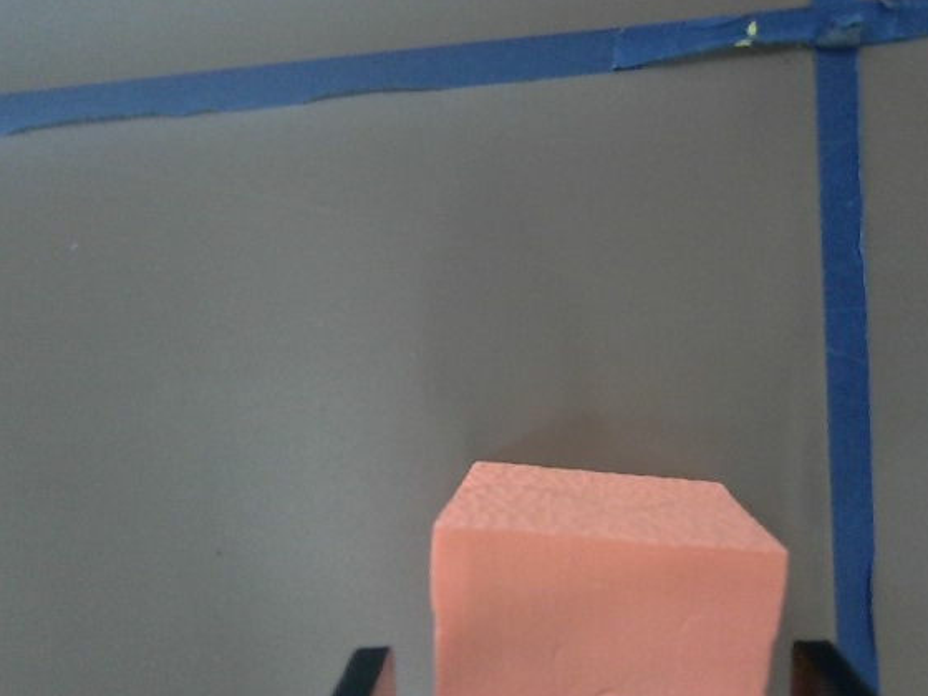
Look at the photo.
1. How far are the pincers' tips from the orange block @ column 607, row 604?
The fingertips are 41 millimetres from the orange block @ column 607, row 604.
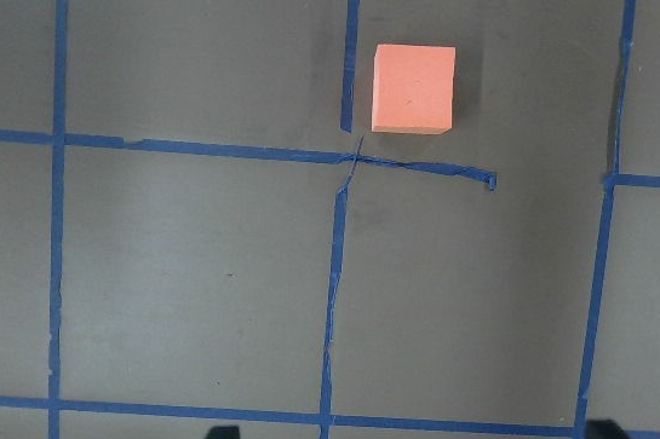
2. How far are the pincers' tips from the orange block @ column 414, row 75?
The fingertips are 318 millimetres from the orange block @ column 414, row 75.
